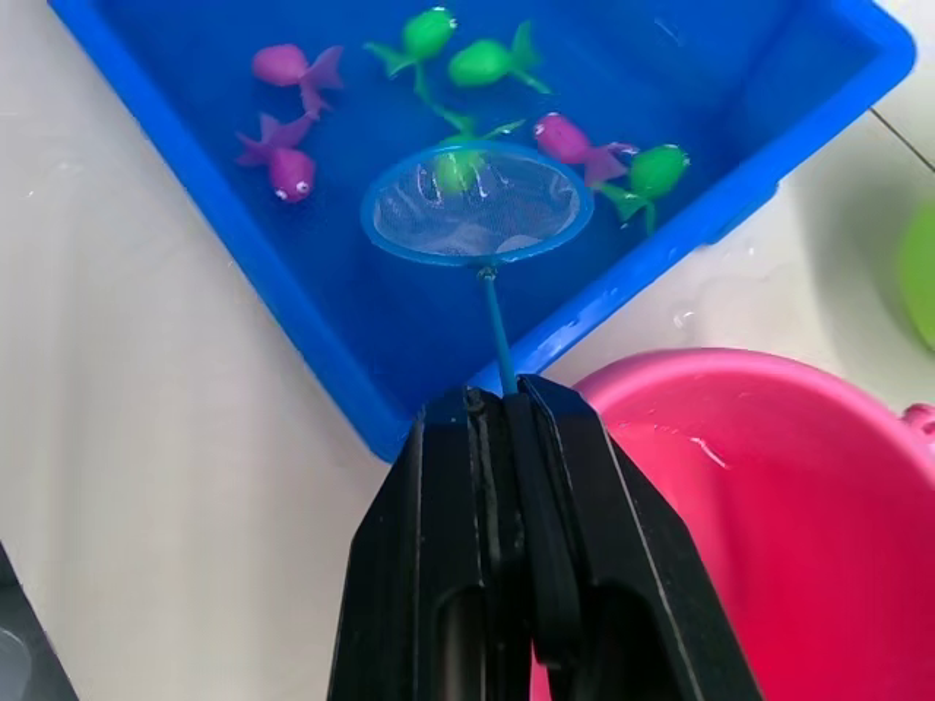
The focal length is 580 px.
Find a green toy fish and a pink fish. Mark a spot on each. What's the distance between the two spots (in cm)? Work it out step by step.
Green toy fish: at (658, 168), depth ≈ 23.3 cm
Pink fish: at (557, 135), depth ≈ 23.5 cm
Gap in the image plane ≈ 4.3 cm
Depth gap = 23.5 - 23.3 = 0.2 cm
Straight-line distance = √(gap in the image plane² + depth gap²) = √(4.3² + 0.2²) = 4.3 cm
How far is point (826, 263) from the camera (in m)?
0.243
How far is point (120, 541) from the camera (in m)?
0.223
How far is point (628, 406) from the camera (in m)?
0.155
